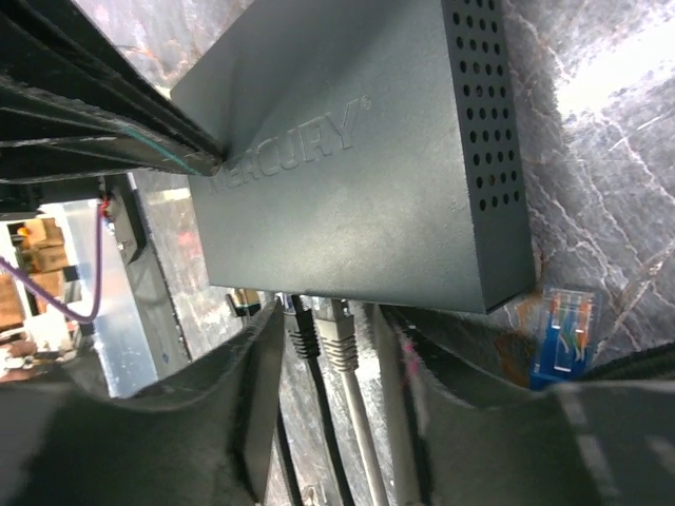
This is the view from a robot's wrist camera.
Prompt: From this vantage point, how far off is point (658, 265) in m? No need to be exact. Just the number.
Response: 0.09

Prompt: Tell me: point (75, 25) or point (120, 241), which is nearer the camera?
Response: point (75, 25)

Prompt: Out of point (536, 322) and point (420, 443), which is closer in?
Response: point (420, 443)

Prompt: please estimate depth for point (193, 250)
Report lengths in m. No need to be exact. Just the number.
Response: 0.30

